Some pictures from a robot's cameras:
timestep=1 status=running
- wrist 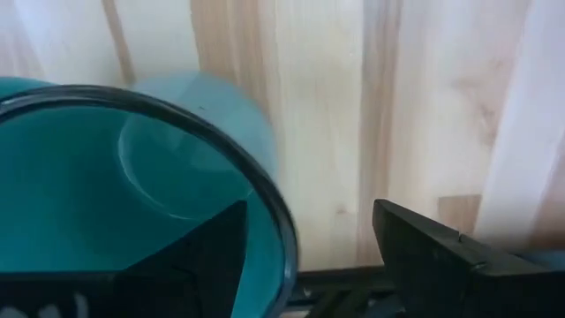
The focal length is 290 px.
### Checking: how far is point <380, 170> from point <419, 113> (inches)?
1.6 in

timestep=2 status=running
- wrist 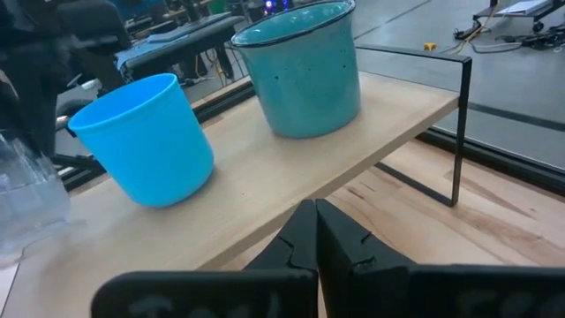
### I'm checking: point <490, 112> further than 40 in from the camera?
yes

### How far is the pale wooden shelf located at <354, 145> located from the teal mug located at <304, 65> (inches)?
3.1 in

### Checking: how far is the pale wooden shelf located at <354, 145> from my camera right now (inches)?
9.6 in

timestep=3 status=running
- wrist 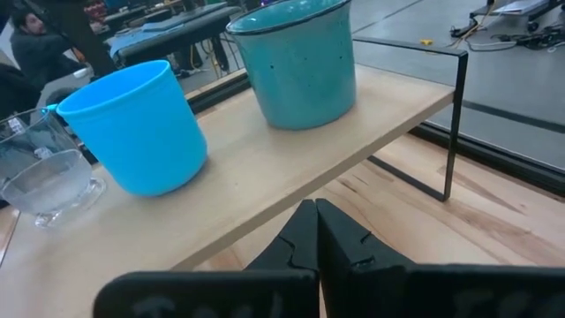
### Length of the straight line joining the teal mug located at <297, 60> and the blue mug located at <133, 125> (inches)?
5.1 in

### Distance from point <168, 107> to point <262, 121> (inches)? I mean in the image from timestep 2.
5.1 in

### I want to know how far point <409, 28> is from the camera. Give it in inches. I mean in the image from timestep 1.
5.8 in

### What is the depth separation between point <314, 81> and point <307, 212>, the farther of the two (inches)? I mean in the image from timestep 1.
1.3 in

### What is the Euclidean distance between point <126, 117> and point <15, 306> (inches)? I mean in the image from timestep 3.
5.8 in

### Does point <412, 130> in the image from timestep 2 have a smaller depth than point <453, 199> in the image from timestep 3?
yes

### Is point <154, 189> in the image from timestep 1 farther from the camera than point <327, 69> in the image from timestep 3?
no

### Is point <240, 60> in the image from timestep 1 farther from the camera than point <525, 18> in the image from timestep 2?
no

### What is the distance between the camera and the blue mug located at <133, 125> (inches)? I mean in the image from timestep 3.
8.0 in

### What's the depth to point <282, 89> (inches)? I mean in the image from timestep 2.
9.5 in

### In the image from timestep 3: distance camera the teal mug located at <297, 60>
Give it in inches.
8.8 in

